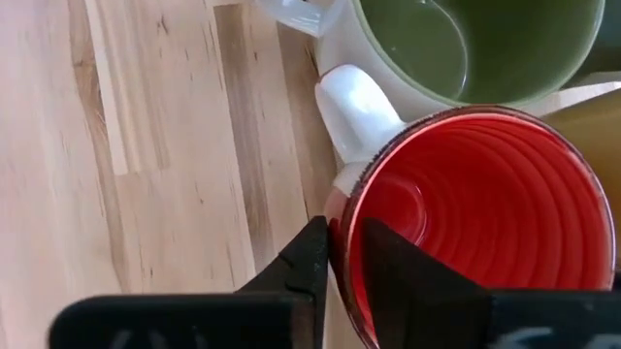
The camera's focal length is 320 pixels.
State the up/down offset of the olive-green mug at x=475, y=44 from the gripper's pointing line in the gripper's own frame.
64 mm up
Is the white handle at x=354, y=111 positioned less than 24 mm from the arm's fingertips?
no
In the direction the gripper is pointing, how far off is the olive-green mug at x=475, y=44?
about 99 mm
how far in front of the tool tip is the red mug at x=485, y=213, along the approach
about 20 mm
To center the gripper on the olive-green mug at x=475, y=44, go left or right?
right
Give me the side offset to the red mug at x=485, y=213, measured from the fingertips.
59 mm right
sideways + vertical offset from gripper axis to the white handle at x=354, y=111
2 mm right and 39 mm up
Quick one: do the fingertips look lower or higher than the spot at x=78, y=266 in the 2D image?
higher
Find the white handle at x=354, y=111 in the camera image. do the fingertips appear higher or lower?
lower
